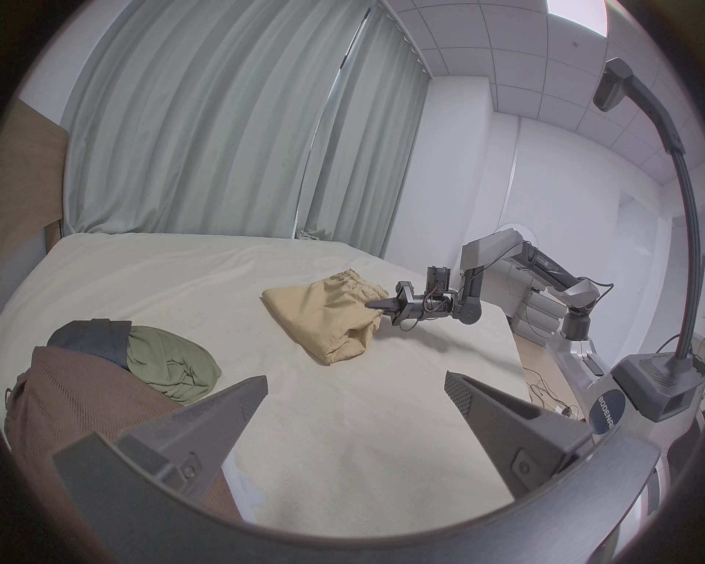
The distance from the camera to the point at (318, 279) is 0.67 m.
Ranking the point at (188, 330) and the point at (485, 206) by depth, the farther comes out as the point at (485, 206).
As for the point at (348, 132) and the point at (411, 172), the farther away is the point at (411, 172).
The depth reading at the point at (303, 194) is 1.30 m.
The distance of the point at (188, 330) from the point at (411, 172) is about 2.50 m.
